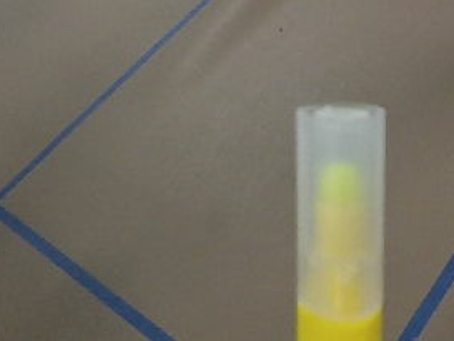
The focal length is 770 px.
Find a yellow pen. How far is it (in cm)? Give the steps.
Position in the image: (340, 138)
Endpoints: (298, 284), (381, 284)
Span in pixels = 381 − 298 = 83 px
Real span ≈ 1.5 cm
Depth = focal length × real span / span in pixels = 770 × 1.5 / 83 = 13.9 cm
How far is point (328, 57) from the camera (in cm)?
67.7
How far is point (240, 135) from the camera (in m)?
0.643
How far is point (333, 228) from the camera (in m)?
0.140
